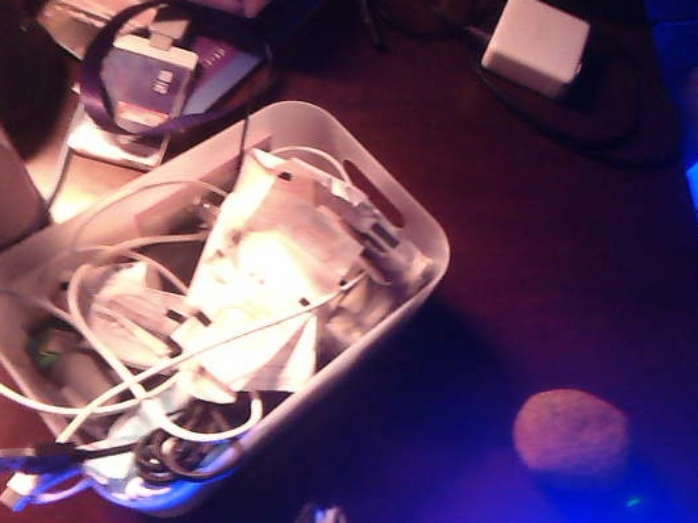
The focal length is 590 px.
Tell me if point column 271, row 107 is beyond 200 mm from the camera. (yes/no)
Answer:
yes
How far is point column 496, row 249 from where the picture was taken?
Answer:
around 448 mm
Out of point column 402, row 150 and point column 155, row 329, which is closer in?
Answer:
point column 155, row 329
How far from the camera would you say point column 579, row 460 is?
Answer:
around 338 mm
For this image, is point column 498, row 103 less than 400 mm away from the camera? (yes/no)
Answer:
no
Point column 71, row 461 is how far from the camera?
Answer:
around 262 mm
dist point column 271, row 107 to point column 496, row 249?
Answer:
around 197 mm
